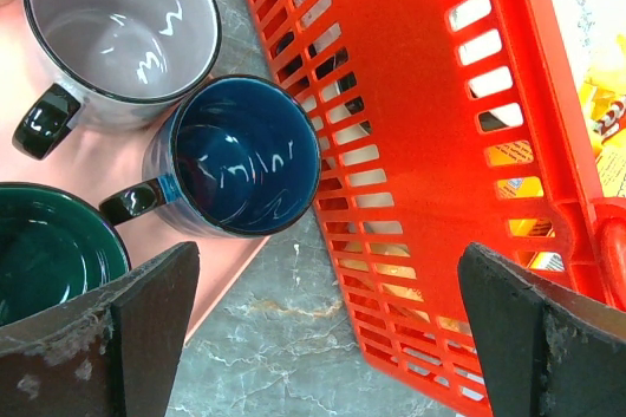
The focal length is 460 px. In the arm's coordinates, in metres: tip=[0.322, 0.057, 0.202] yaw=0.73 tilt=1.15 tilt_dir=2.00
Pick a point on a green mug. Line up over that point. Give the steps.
Green mug: pixel (37, 247)
Where the gripper would land: (167, 268)
Offset right in the picture ~ -0.074 m
Offset up in the picture ~ 0.011 m
Picture right, in the arm's axes = (cos(yaw), sin(yaw)) = (cos(0.73), sin(0.73)) = (0.745, 0.667)
Picture up, in the arm's axes = (-sin(yaw), cos(yaw)) = (-0.667, 0.745)
Move = offset right * picture right + offset up * picture up = -0.074 * (0.745, 0.667) + 0.011 * (-0.667, 0.745) = (-0.062, -0.041) m
Target = tip + move = (0.322, 0.057) + (-0.062, -0.041) = (0.260, 0.016) m
Distance to move = sqrt((-0.062)**2 + (-0.041)**2) = 0.074 m
Lined up before the move (within 0.02 m)? 0.074 >= 0.02, so no
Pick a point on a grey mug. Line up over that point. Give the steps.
Grey mug: pixel (124, 17)
Where the gripper would land: (167, 268)
Offset right in the picture ~ -0.041 m
Offset up in the picture ~ 0.152 m
Picture right, in the arm's axes = (cos(yaw), sin(yaw)) = (cos(0.73), sin(0.73)) = (0.745, 0.667)
Picture up, in the arm's axes = (-sin(yaw), cos(yaw)) = (-0.667, 0.745)
Move = offset right * picture right + offset up * picture up = -0.041 * (0.745, 0.667) + 0.152 * (-0.667, 0.745) = (-0.132, 0.086) m
Target = tip + move = (0.322, 0.057) + (-0.132, 0.086) = (0.190, 0.143) m
Distance to move = sqrt((-0.132)**2 + 0.086**2) = 0.158 m
Lined up before the move (within 0.02 m)? 0.158 >= 0.02, so no
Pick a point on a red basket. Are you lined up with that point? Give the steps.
Red basket: pixel (350, 2)
Where the gripper would land: (167, 268)
Offset right in the picture ~ 0.055 m
Offset up in the picture ~ 0.140 m
Picture right, in the arm's axes = (cos(yaw), sin(yaw)) = (cos(0.73), sin(0.73)) = (0.745, 0.667)
Picture up, in the arm's axes = (-sin(yaw), cos(yaw)) = (-0.667, 0.745)
Move = offset right * picture right + offset up * picture up = 0.055 * (0.745, 0.667) + 0.140 * (-0.667, 0.745) = (-0.052, 0.141) m
Target = tip + move = (0.322, 0.057) + (-0.052, 0.141) = (0.270, 0.198) m
Distance to move = sqrt((-0.052)**2 + 0.141**2) = 0.150 m
Lined up (within 0.02 m)? 0.150 >= 0.02, so no
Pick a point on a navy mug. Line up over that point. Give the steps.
Navy mug: pixel (232, 164)
Where the gripper would land: (167, 268)
Offset right in the picture ~ 0.038 m
Offset up in the picture ~ 0.073 m
Picture right, in the arm's axes = (cos(yaw), sin(yaw)) = (cos(0.73), sin(0.73)) = (0.745, 0.667)
Picture up, in the arm's axes = (-sin(yaw), cos(yaw)) = (-0.667, 0.745)
Move = offset right * picture right + offset up * picture up = 0.038 * (0.745, 0.667) + 0.073 * (-0.667, 0.745) = (-0.020, 0.080) m
Target = tip + move = (0.322, 0.057) + (-0.020, 0.080) = (0.302, 0.137) m
Distance to move = sqrt((-0.020)**2 + 0.080**2) = 0.082 m
Lined up before the move (within 0.02 m)? 0.082 >= 0.02, so no
